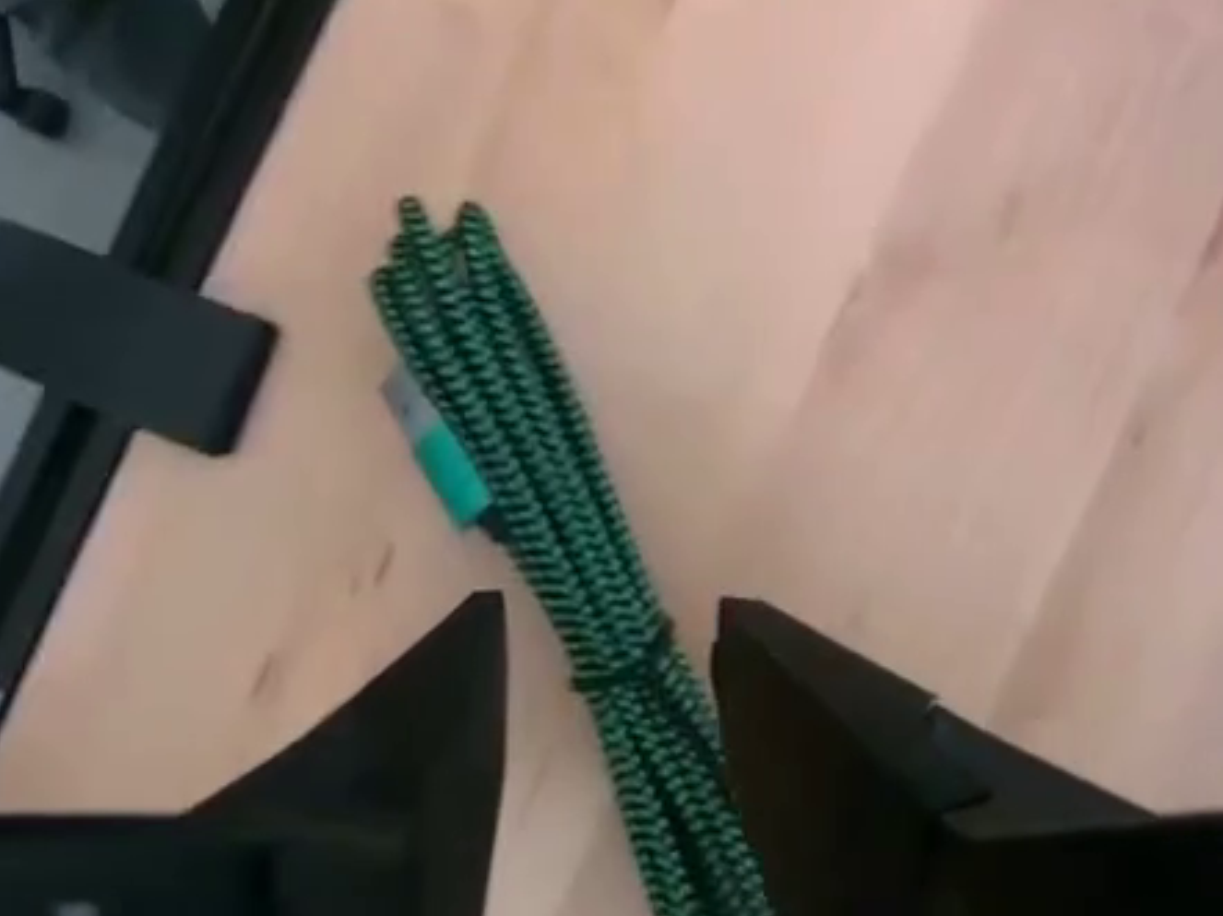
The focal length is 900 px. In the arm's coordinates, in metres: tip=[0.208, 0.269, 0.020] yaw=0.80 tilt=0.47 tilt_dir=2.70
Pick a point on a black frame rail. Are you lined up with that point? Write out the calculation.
Black frame rail: pixel (231, 125)
Where the gripper would land: (636, 610)
Offset right in the image ≈ -0.070 m
Offset up in the image ≈ 0.082 m
Image right, in the arm's axes = (cos(yaw), sin(yaw)) = (cos(0.80), sin(0.80)) = (0.697, 0.717)
Image up, in the arm's axes = (-sin(yaw), cos(yaw)) = (-0.717, 0.697)
Move = offset right × image right + offset up × image up = -0.070 × (0.697, 0.717) + 0.082 × (-0.717, 0.697) = (-0.108, 0.007) m
Goal = tip + move = (0.208, 0.269) + (-0.108, 0.007) = (0.100, 0.276) m
Length of the move = √((-0.108)² + 0.007²) = 0.108 m
Lined up (within 0.02 m)? 0.108 ≥ 0.02, so no
